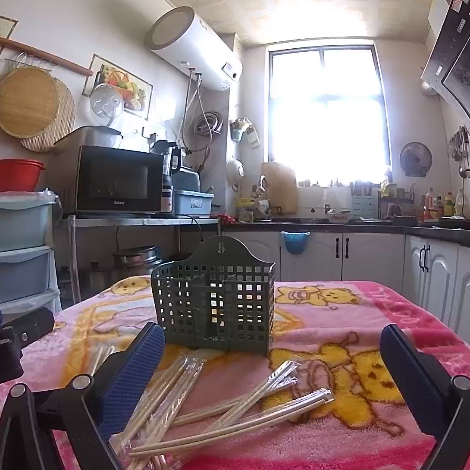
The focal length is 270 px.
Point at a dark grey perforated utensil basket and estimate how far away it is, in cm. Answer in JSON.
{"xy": [214, 299], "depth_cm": 35.3}
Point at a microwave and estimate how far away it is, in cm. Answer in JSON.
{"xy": [94, 180], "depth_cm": 80.2}
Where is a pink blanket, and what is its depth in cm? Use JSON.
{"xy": [336, 468], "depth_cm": 14.7}
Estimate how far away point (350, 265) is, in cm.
163.4
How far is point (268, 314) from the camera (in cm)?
34.3
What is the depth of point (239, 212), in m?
2.29
